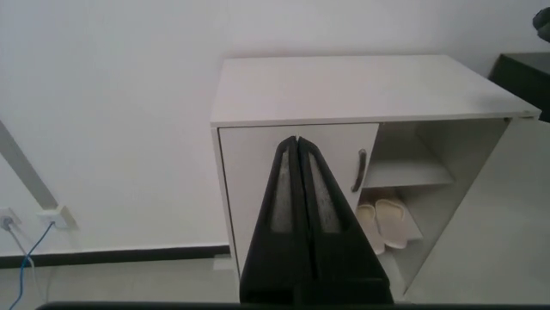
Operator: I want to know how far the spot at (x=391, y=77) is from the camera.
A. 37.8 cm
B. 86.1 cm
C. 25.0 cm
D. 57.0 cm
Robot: D. 57.0 cm
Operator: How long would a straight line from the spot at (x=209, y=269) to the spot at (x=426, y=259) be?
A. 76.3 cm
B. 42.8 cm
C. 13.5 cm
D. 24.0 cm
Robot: A. 76.3 cm
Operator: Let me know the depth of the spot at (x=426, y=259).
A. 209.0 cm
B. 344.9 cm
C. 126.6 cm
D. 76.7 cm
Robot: D. 76.7 cm
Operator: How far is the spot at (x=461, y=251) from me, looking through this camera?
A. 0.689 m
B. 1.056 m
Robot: A. 0.689 m
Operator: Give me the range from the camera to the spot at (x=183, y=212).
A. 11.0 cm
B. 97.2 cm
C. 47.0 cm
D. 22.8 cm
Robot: B. 97.2 cm
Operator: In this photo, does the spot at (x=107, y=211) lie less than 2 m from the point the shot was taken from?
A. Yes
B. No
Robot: A. Yes
